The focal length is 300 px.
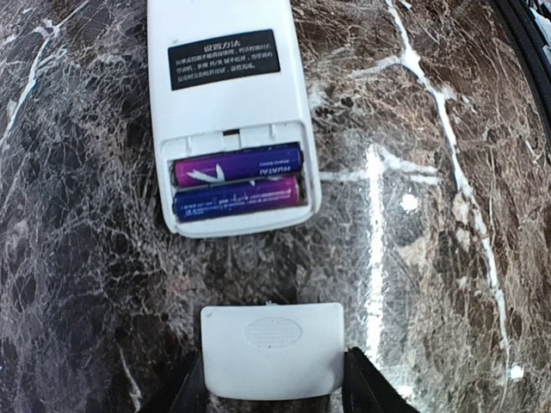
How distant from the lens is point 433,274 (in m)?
0.11

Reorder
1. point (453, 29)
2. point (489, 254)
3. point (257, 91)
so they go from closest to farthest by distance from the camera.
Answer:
1. point (257, 91)
2. point (489, 254)
3. point (453, 29)

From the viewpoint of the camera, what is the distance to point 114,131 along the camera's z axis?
0.12 m

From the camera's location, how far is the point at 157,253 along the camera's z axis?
4.18 inches

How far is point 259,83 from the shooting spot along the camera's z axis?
0.09m

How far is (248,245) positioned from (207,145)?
0.04 metres

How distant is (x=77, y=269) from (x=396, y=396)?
121mm

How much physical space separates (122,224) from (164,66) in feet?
0.20

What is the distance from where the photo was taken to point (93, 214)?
0.11m

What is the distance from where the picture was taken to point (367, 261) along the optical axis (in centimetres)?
11.0

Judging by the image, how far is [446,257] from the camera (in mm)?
112

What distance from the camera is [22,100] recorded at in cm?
11.9

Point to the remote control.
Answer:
(228,103)

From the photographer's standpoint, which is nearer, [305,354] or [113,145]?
[305,354]

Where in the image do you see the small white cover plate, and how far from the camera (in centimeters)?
[273, 348], 9.0 centimeters

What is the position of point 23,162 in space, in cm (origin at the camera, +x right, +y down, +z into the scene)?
(-12.2, -2.3, 11.1)

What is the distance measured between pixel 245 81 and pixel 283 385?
0.10 m

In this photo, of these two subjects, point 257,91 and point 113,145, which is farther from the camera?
point 113,145

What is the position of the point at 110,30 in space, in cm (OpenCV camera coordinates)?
(-9.0, -10.1, 13.1)
